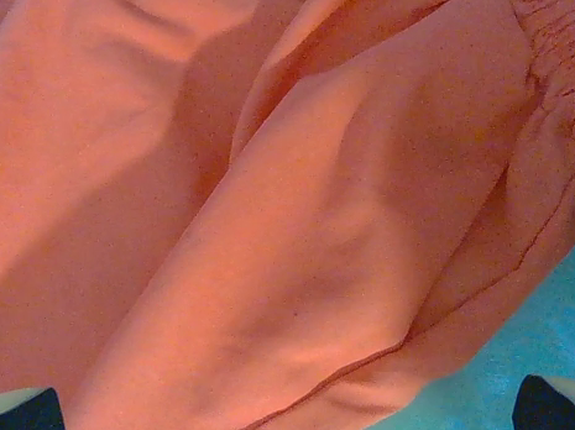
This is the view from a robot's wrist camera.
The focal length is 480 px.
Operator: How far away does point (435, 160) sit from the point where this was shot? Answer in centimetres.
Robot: 20.2
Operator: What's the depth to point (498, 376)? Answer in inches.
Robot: 7.9
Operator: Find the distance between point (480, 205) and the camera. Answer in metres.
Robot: 0.204
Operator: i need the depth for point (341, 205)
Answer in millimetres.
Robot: 199
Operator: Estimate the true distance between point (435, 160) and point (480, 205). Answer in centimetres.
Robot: 2.7
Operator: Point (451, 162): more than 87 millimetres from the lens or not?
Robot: yes
